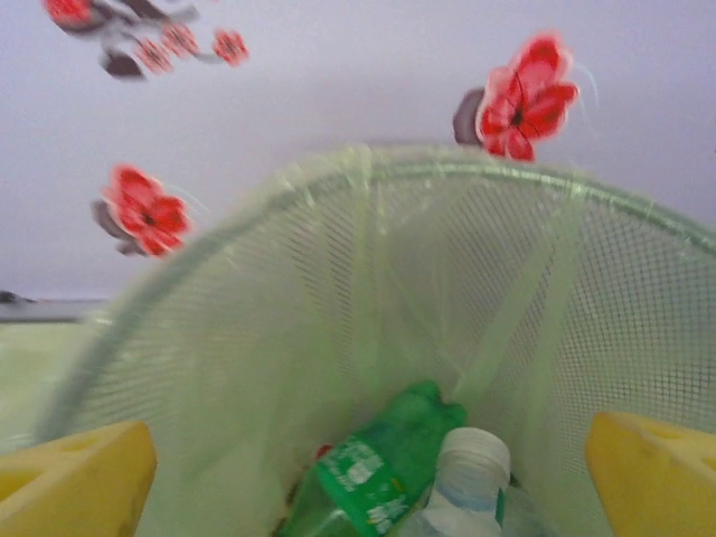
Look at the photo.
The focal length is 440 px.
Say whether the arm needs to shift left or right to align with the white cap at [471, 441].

Right.

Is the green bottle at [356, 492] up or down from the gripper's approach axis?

Down.

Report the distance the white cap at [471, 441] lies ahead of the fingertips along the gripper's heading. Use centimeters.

12 cm.

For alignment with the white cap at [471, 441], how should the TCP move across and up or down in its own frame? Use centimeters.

Right 6 cm, down 13 cm.

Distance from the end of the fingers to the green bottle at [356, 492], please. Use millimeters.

172 mm.

